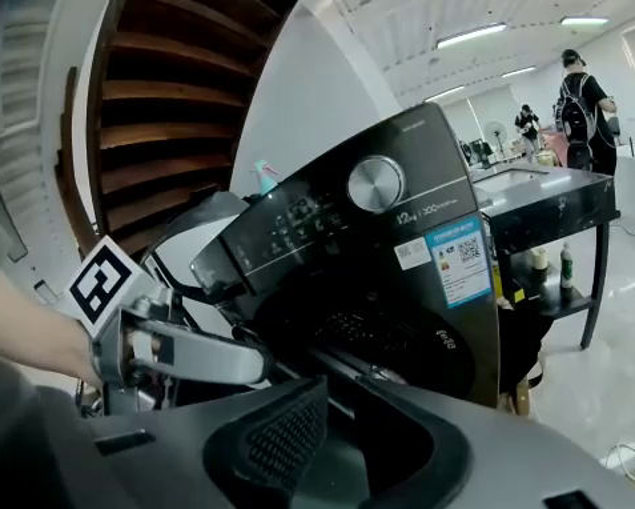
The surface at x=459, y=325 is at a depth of 9.5 in.
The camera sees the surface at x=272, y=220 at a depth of 11.7 in.
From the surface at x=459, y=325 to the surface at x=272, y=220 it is 12.6 in.
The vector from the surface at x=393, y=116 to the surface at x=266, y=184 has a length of 21.0 in.
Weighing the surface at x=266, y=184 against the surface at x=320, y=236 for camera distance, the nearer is the surface at x=320, y=236.
